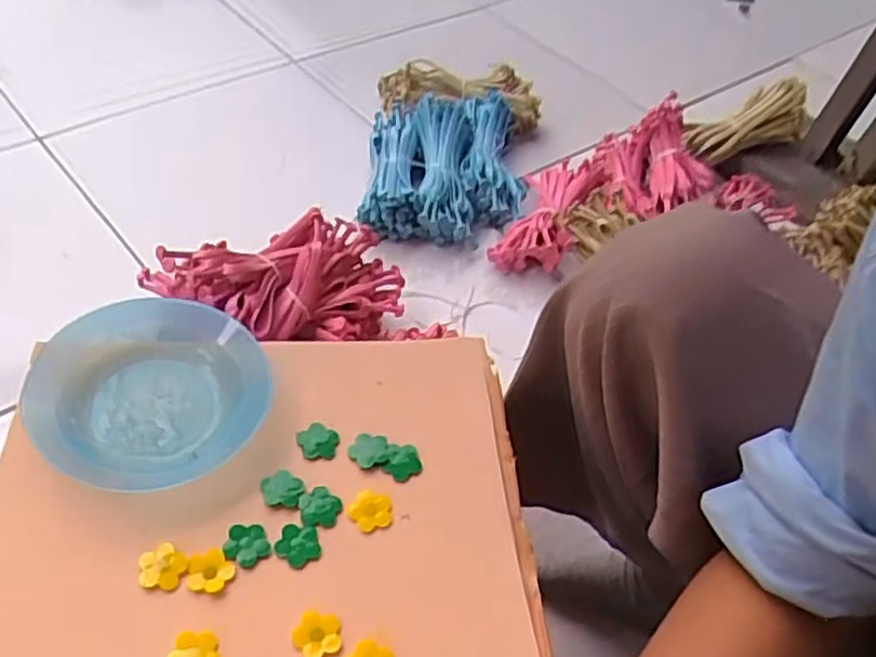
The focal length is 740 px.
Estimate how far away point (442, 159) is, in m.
0.920
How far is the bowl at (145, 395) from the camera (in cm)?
42.3
